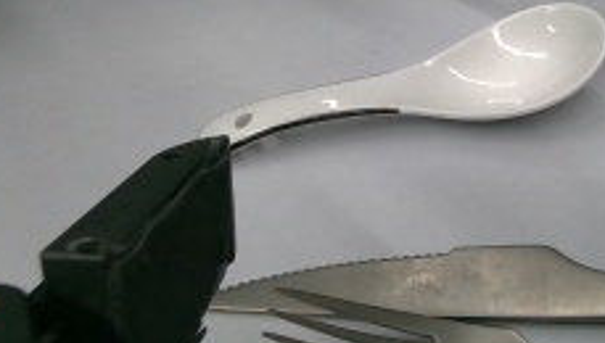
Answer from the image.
<question>Which one is farther, camera-wise: point <265, 265> or point <466, 291>?</question>
<answer>Point <265, 265> is more distant.</answer>
<question>Taking depth into account, what's the distance between point <265, 265> and point <117, 141> (cm)?</question>
<answer>It's about 8.0 centimetres.</answer>
<question>Tell me how far into the scene point <519, 75> sits, measured from the camera. In cm, please.</question>
<answer>Around 16.9 centimetres.</answer>
<question>does point <117, 141> exceed 10 centimetres in distance from the camera
Answer yes or no.</question>
<answer>yes</answer>
<question>Which is the more distant of point <564, 133> and point <11, 204>?</question>
<answer>Point <11, 204>, by depth.</answer>
<question>Is it more than 30 centimetres from the camera to point <408, 114>? Answer yes or no.</question>
<answer>no</answer>
